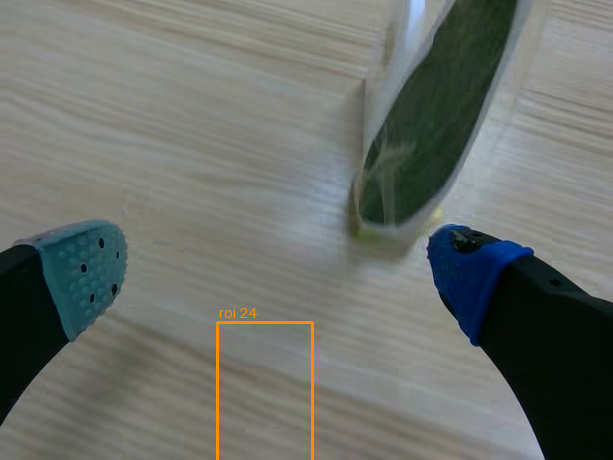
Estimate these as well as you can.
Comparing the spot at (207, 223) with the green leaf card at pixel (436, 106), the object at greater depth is the spot at (207, 223).
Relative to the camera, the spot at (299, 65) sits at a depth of 9.1 inches.
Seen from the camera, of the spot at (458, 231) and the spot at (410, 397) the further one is the spot at (410, 397).
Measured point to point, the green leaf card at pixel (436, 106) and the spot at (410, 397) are 5.6 inches apart.
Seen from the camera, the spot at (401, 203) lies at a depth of 5.4 inches.
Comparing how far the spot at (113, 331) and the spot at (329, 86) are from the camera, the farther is the spot at (329, 86).
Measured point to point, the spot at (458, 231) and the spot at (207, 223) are 5.5 inches apart.
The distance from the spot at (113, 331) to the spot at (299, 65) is 7.3 inches.
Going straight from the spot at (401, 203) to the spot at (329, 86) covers 4.7 inches.
